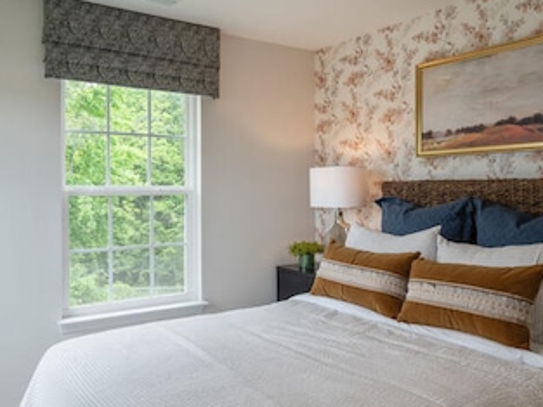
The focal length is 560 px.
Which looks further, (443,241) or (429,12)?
(429,12)

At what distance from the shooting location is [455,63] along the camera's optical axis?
10.3ft

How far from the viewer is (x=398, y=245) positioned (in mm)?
2727

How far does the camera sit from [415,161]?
11.2 ft

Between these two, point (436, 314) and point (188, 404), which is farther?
point (436, 314)

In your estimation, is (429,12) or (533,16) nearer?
(533,16)

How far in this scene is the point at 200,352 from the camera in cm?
200

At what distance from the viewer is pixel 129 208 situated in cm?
339

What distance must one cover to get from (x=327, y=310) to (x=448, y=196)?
3.12ft

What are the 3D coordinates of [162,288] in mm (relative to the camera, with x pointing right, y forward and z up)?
(-686, 3512, -539)

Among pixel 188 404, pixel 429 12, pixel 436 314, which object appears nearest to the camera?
pixel 188 404

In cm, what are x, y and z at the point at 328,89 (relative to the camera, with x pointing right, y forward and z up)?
(41, 403, 80)

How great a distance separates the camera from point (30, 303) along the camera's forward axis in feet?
9.80

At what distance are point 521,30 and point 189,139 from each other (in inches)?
77.9

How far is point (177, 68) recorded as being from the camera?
134 inches

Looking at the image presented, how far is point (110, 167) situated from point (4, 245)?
0.73 m

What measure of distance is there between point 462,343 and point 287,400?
86cm

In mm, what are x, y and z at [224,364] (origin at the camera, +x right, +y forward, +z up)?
(-157, 1864, -547)

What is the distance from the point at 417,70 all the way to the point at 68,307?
2426 mm

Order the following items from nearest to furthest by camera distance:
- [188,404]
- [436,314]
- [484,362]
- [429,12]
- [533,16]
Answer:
1. [188,404]
2. [484,362]
3. [436,314]
4. [533,16]
5. [429,12]

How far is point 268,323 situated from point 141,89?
1675mm

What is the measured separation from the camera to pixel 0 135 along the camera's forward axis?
2.92m

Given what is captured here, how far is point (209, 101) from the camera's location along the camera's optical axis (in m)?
3.63
